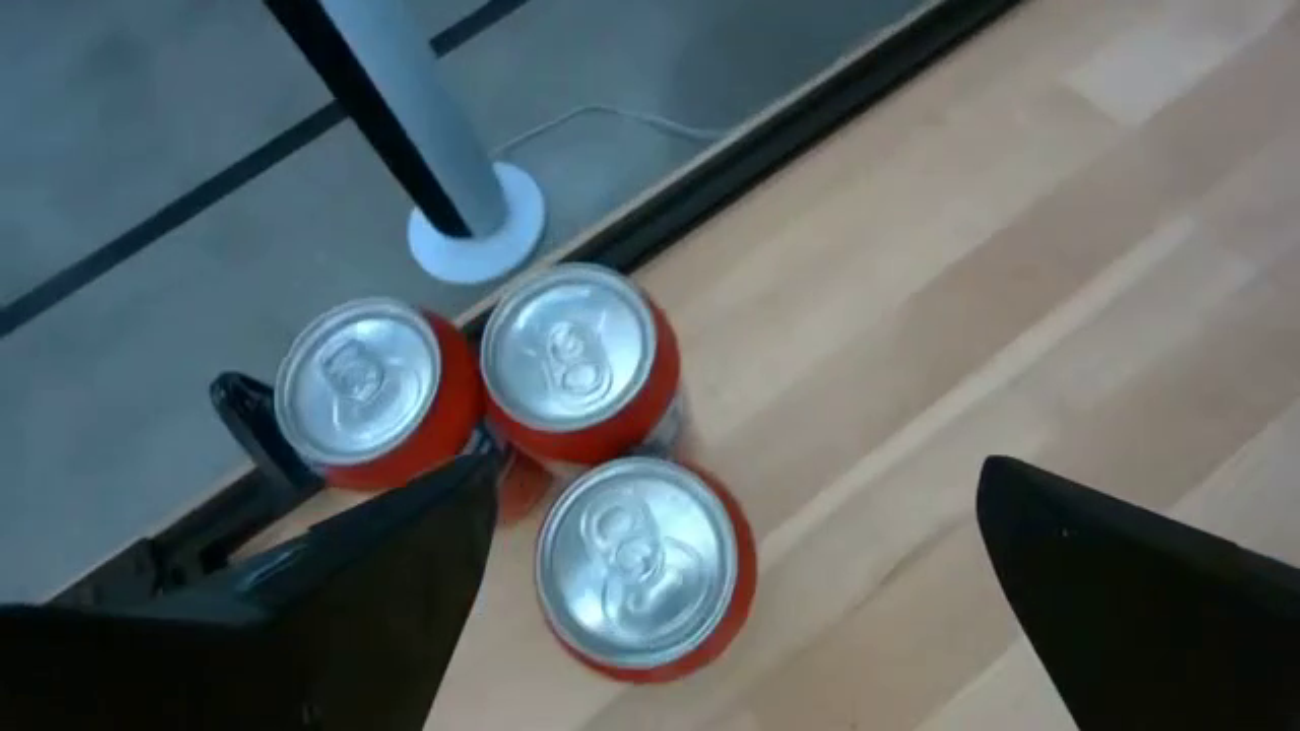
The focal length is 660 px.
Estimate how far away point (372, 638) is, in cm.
7.3
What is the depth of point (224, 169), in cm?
154.7
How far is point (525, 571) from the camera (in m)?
0.301
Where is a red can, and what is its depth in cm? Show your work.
Position in the image: (579, 356)
Edge pixels: (487, 382), (680, 353)
Size in pixels = sqrt((680 - 487)^2 + (382 - 353)^2) = 195 px
Actual size ≈ 6.1 cm
Distance from the camera = focal length * actual size / size in pixels = 660 * 6.1 / 195 = 20.6 cm
